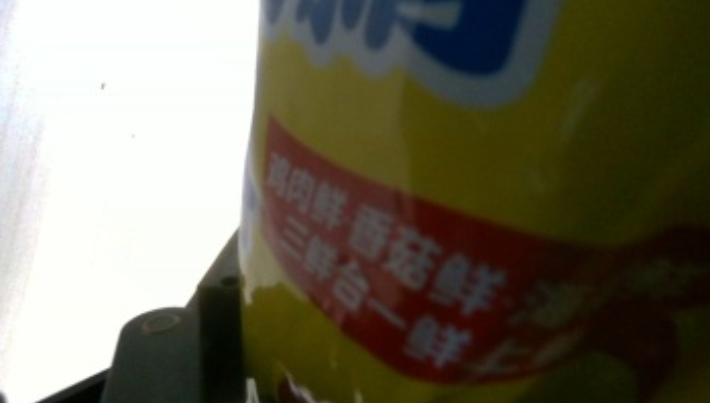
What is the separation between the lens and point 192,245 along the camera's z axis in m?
0.237

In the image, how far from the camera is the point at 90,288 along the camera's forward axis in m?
0.189

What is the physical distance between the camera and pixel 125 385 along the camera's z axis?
0.063 m

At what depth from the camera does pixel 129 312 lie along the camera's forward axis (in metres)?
0.209

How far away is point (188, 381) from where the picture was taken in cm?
6.5

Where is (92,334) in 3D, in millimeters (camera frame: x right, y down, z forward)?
(-118, 60, 196)

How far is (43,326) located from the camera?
0.174 m

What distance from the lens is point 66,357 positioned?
0.187m

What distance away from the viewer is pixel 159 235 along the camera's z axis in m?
0.215

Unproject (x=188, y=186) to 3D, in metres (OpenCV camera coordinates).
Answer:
(-0.084, -0.008, 0.224)

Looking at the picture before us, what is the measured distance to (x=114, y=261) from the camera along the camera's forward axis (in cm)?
19.6
